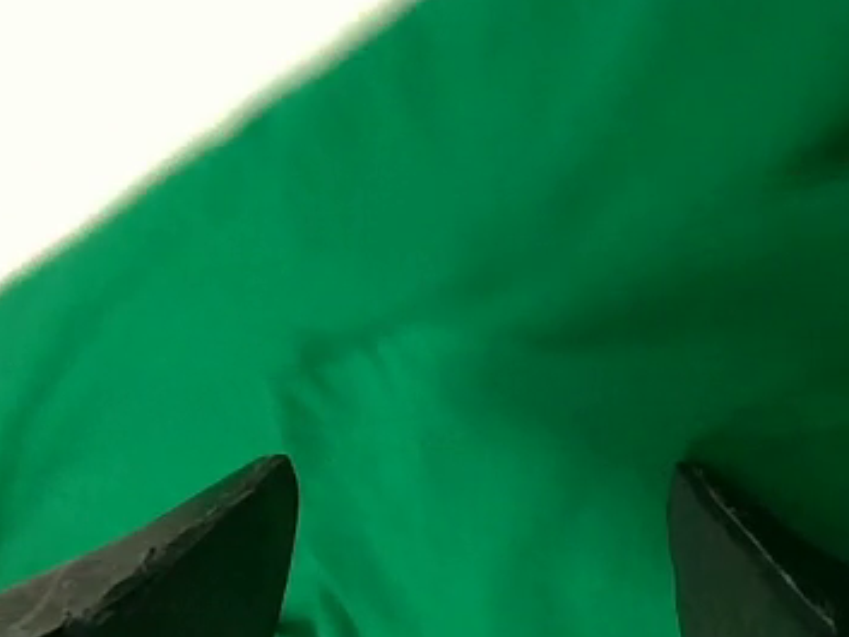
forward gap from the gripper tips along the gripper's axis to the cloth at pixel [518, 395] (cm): 2.1
